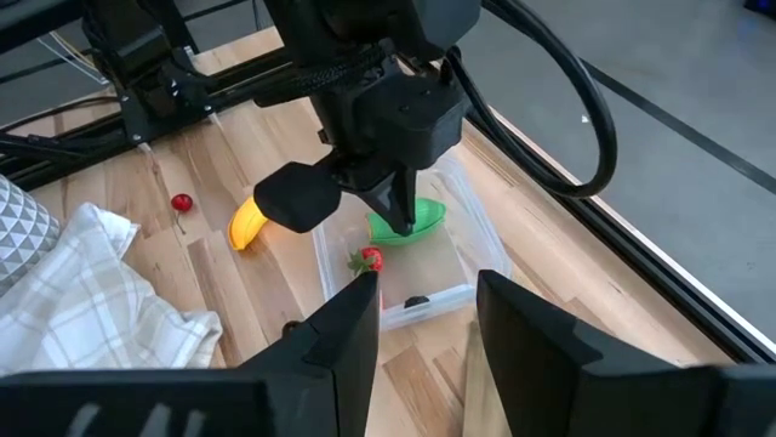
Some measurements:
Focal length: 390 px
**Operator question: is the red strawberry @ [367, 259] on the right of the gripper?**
Nope.

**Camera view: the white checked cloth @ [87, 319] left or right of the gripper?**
Left.

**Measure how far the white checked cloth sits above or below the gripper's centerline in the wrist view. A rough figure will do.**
Down 16cm.

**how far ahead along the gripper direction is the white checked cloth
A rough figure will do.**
20cm.

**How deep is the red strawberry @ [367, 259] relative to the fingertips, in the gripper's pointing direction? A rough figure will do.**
27cm.

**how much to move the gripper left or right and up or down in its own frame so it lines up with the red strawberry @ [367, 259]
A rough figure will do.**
Left 4cm, down 13cm.

